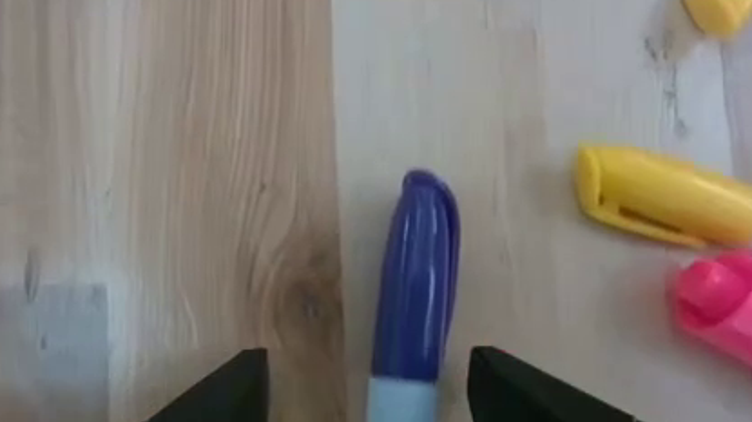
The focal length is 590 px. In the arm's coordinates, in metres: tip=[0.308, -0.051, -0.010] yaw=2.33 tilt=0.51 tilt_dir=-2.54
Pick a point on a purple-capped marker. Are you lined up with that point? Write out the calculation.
Purple-capped marker: pixel (419, 268)
Where the gripper would land: (375, 378)
Gap right in the picture ≈ 0.007 m
Gap up in the picture ≈ 0.019 m
Picture right, in the arm's axes = (cos(yaw), sin(yaw)) = (cos(2.33), sin(2.33)) = (-0.688, 0.725)
Picture up, in the arm's axes = (-sin(yaw), cos(yaw)) = (-0.725, -0.688)
Move = gap right × picture right + gap up × picture up = 0.007 × (-0.688, 0.725) + 0.019 × (-0.725, -0.688) = (-0.019, -0.008) m
Target = tip + move = (0.308, -0.051) + (-0.019, -0.008) = (0.289, -0.059) m
Distance to move = √((-0.019)² + (-0.008)²) = 0.021 m
Lined up (within 0.02 m)? 0.021 ≥ 0.02, so no
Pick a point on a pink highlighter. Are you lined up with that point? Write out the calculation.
Pink highlighter: pixel (738, 306)
Where the gripper would land: (375, 378)
Gap right in the picture ≈ 0.067 m
Gap up in the picture ≈ 0.012 m
Picture right, in the arm's axes = (cos(yaw), sin(yaw)) = (cos(2.33), sin(2.33)) = (-0.688, 0.725)
Picture up, in the arm's axes = (-sin(yaw), cos(yaw)) = (-0.725, -0.688)
Move = gap right × picture right + gap up × picture up = 0.067 × (-0.688, 0.725) + 0.012 × (-0.725, -0.688) = (-0.055, 0.040) m
Target = tip + move = (0.308, -0.051) + (-0.055, 0.040) = (0.253, -0.011) m
Distance to move = √((-0.055)² + 0.040²) = 0.068 m
Lined up (within 0.02 m)? 0.068 ≥ 0.02, so no
